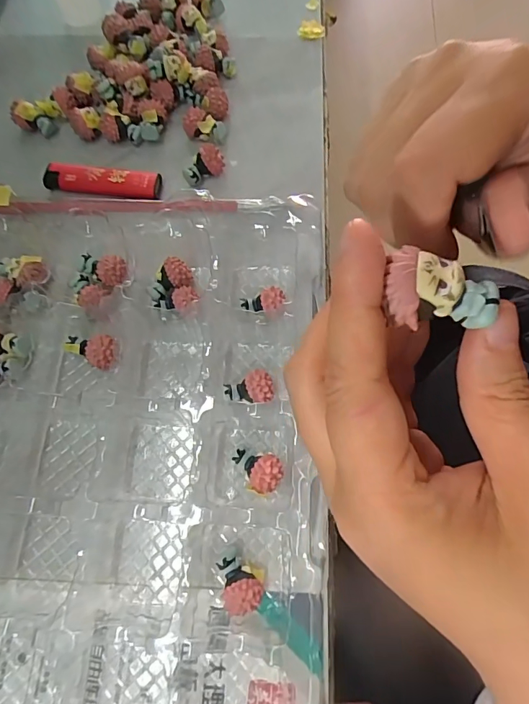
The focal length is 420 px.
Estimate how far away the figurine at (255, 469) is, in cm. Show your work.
Endpoints: (232, 460), (280, 460)
Actual size ~ 2.6 cm
Size in pixels = 280 - 232 = 48 px
Depth = focal length * actual size / size in pixels = 420 * 2.6 / 48 = 22.8 cm
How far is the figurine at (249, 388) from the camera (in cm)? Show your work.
Endpoints: (223, 387), (274, 387)
Actual size ~ 2.9 cm
Size in pixels = 274 - 223 = 51 px
Depth = focal length * actual size / size in pixels = 420 * 2.9 / 51 = 23.9 cm
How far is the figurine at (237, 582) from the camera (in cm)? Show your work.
Endpoints: (235, 555), (235, 616)
Actual size ~ 3.0 cm
Size in pixels = 616 - 555 = 61 px
Depth = focal length * actual size / size in pixels = 420 * 3.0 / 61 = 20.7 cm
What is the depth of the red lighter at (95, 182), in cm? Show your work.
Endpoints: (42, 176), (161, 188)
Actual size ~ 8.3 cm
Size in pixels = sqrt((161 - 42)**2 + (188 - 176)**2) = 120 px
Depth = focal length * actual size / size in pixels = 420 * 8.3 / 120 = 29.1 cm
